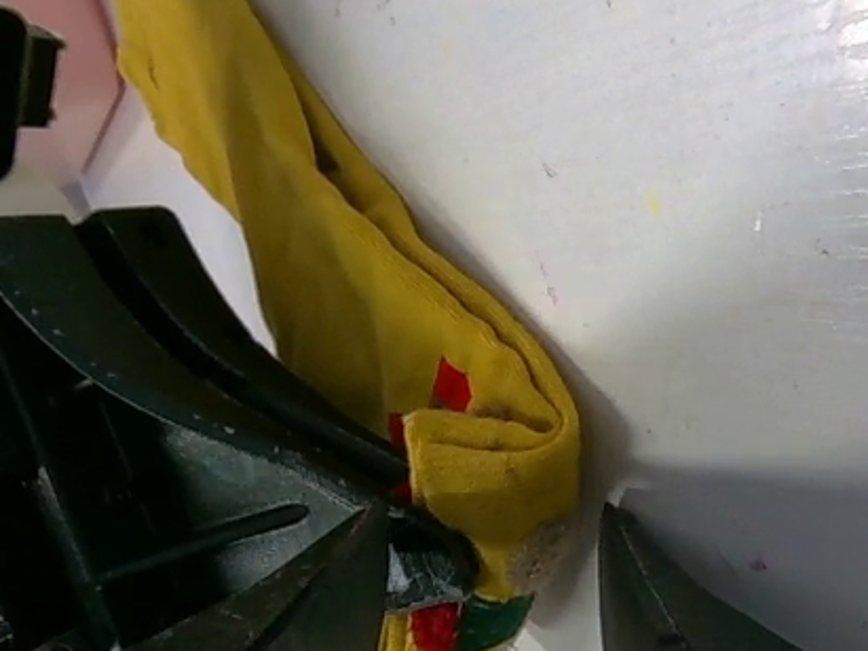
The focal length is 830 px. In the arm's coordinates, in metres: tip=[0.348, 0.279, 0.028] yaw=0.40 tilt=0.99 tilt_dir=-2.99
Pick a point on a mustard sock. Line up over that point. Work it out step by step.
Mustard sock: pixel (357, 307)
Spot straight below the gripper: (563, 498)
Error right in the image ≈ -0.059 m
Error up in the image ≈ 0.016 m
Image right, in the arm's axes = (cos(yaw), sin(yaw)) = (cos(0.40), sin(0.40)) = (0.921, 0.389)
Image up, in the arm's axes = (-sin(yaw), cos(yaw)) = (-0.389, 0.921)
Move = error right · image right + error up · image up = -0.059 · (0.921, 0.389) + 0.016 · (-0.389, 0.921) = (-0.061, -0.008) m
Goal = tip + move = (0.348, 0.279) + (-0.061, -0.008) = (0.287, 0.271) m
Distance to move = √((-0.061)² + (-0.008)²) = 0.062 m
Already lined up (within 0.02 m)? 0.062 ≥ 0.02, so no
